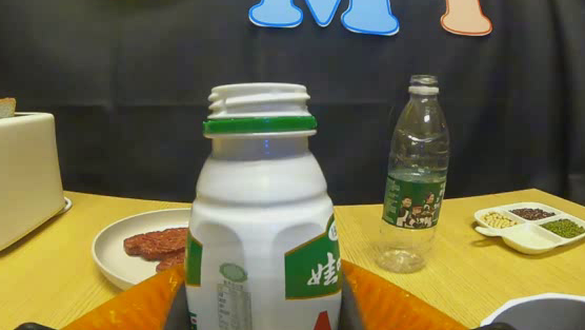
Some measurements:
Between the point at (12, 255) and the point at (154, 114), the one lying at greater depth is the point at (154, 114).
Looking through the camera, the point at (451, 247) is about 36.4 cm away.
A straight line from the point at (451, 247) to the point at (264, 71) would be 50.4 cm long.
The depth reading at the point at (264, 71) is 66.3 cm.
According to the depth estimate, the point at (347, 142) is 73.0 cm from the camera.
